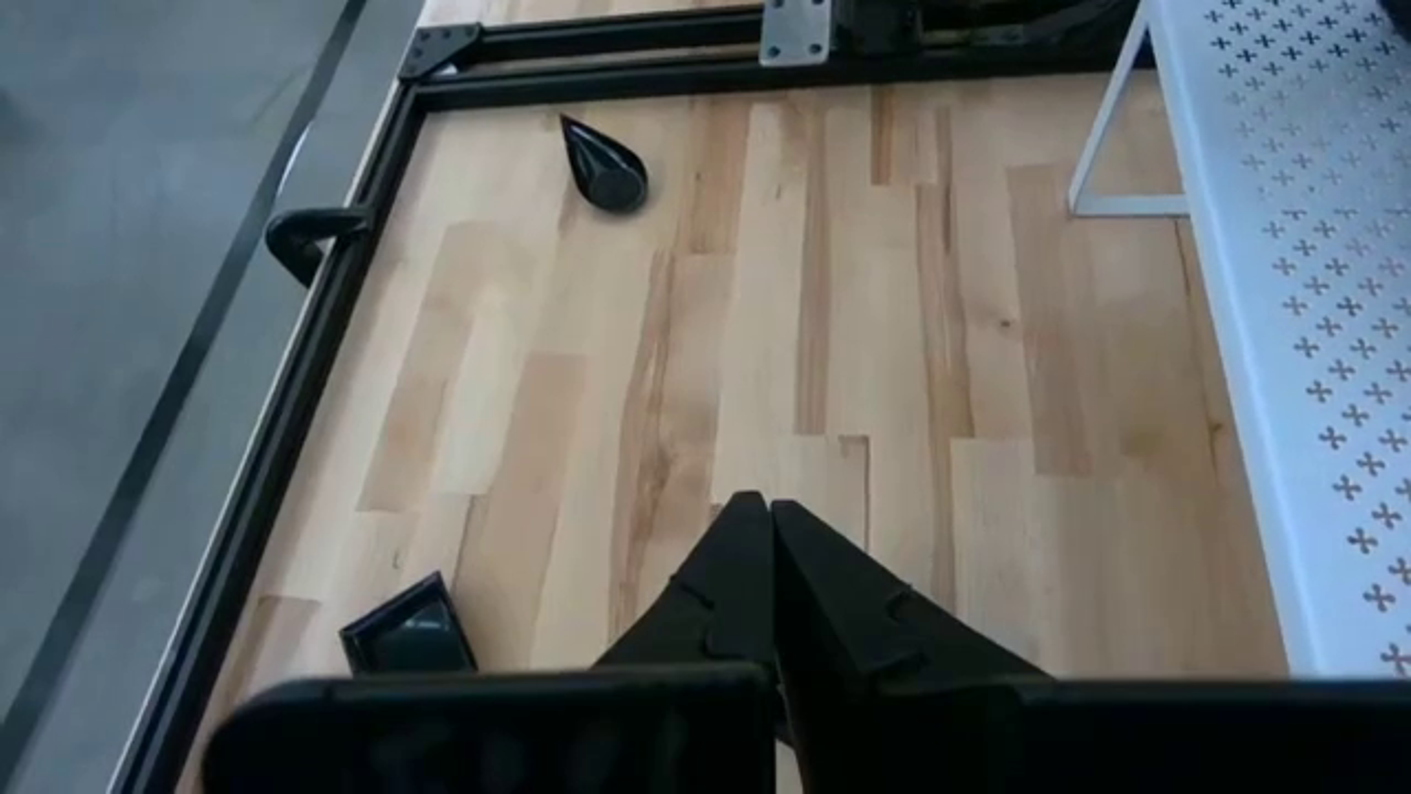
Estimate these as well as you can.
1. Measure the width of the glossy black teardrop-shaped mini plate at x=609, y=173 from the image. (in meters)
0.045 meters
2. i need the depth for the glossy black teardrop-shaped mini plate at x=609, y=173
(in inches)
19.9 inches
